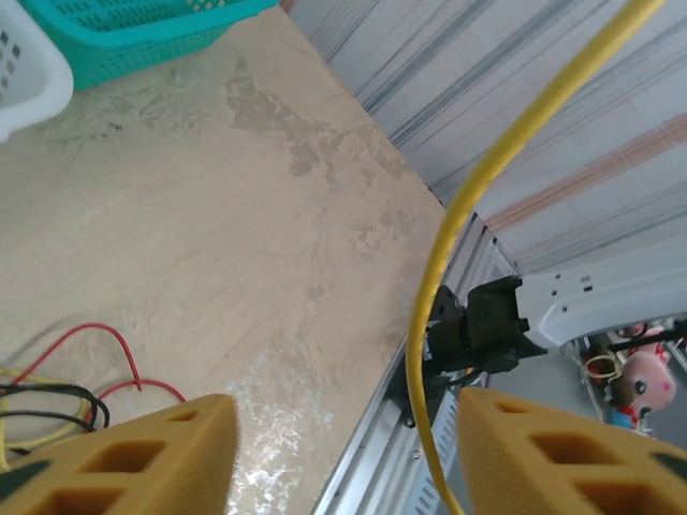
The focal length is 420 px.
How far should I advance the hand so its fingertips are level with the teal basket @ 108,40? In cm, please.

26.2 cm

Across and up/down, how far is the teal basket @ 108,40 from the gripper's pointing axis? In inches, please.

6.6 in left, then 3.1 in up

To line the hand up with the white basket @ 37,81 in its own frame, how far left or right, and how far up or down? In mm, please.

197 mm left, then 56 mm up

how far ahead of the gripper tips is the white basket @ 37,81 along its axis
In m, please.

0.217 m

